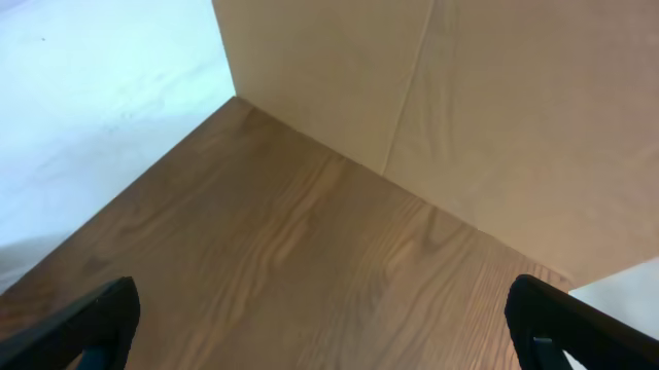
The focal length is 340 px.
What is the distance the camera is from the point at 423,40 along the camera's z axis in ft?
1.422

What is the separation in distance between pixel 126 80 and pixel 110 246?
30.1 cm

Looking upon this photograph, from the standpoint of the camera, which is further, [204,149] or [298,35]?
[204,149]

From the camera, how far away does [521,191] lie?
516 mm

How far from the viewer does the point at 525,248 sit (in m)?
0.607

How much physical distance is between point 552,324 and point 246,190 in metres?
0.639

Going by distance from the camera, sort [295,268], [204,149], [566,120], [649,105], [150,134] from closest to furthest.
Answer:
[649,105] → [566,120] → [295,268] → [150,134] → [204,149]

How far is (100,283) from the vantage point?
1.892 ft

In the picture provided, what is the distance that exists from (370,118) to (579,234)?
0.379m

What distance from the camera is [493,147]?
489mm

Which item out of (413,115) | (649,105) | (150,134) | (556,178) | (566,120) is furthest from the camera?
(150,134)

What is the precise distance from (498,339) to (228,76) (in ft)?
2.474

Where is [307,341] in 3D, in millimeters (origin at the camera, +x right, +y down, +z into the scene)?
(-31, 255, 535)

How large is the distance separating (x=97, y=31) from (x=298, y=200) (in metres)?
0.423

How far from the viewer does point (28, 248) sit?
0.564 m

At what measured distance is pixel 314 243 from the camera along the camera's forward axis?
624mm

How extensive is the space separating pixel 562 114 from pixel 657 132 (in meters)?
0.086

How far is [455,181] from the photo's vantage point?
58.8cm

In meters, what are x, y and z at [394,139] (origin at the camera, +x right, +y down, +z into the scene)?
(0.123, -0.080, 0.600)

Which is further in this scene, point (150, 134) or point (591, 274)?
point (150, 134)

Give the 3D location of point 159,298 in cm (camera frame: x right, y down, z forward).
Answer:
(-28.5, 19.6, 56.4)

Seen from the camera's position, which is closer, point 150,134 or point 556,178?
point 556,178

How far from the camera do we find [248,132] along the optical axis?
0.762 m
